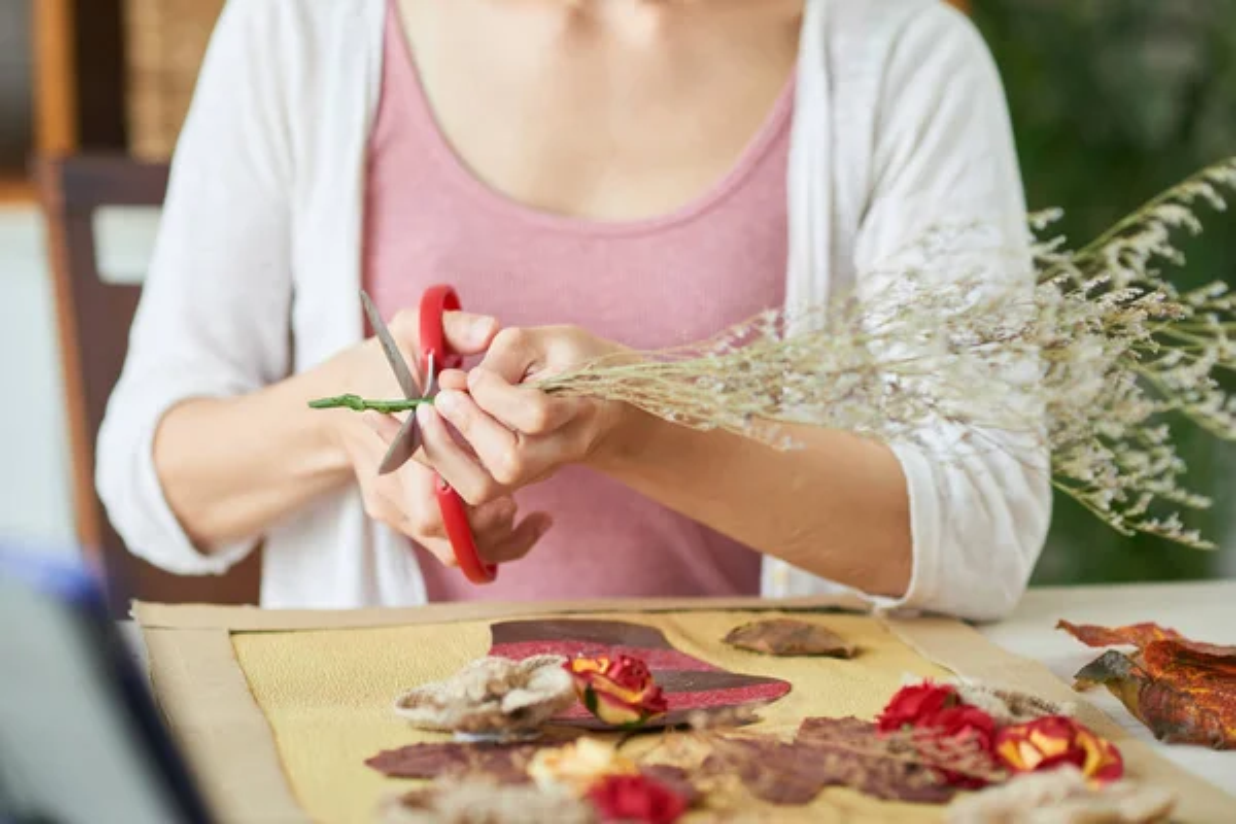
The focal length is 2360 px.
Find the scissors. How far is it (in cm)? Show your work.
Location: (413, 427)
Edge pixels: (425, 291), (468, 579)
Size in pixels = √((468 − 425)² + (579 − 291)²) = 291 px
Actual size ≈ 14.5 cm
Distance from the camera = focal length × actual size ÷ size in pixels = 2360 × 14.5 ÷ 291 = 117.6 cm
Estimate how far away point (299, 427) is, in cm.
133.3
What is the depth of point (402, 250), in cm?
145.1
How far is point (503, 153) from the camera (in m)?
1.463
